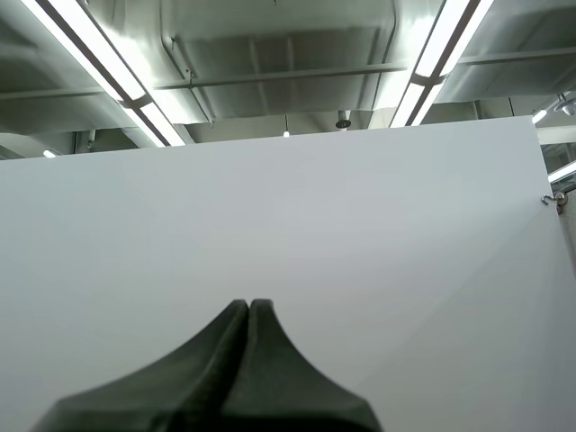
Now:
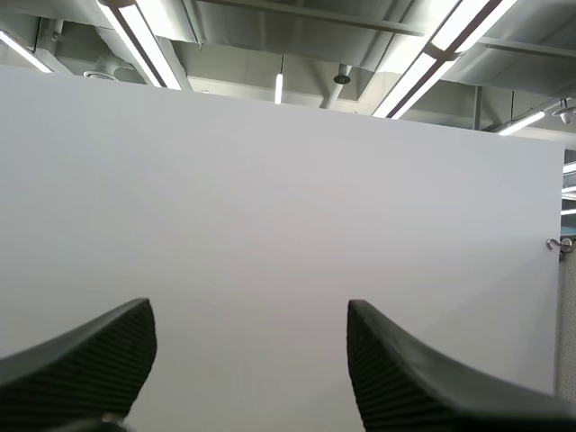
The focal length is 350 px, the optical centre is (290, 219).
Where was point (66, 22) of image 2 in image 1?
[97, 131]
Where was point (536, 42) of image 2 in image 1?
[515, 50]
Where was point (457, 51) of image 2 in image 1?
[441, 75]
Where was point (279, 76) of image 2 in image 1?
[285, 133]
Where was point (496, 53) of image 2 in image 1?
[479, 68]
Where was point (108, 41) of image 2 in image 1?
[133, 138]
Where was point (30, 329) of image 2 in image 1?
[119, 355]
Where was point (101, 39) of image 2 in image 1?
[127, 137]
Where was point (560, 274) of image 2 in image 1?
[563, 226]
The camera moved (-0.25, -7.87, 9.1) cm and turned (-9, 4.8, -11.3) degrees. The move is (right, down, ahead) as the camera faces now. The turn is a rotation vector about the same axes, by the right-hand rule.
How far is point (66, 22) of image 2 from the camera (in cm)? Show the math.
Match in image 1: (97, 131)
Lens distortion: small
With the camera's turn undone = (97, 131) rotated by (9, -4.8, 11.3) degrees = (72, 19)
Parallax in x = 72 - 66 = 6 px, too small to triangulate
Depth ≈ 263.0 cm
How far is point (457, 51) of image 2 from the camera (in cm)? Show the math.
Match in image 1: (441, 75)
Lens distortion: small
With the camera's turn undone = (441, 75) rotated by (9, -4.8, 11.3) degrees = (448, 45)
Parallax in x = 448 - 457 = -9 px, too small to triangulate
Depth ≈ 194.0 cm
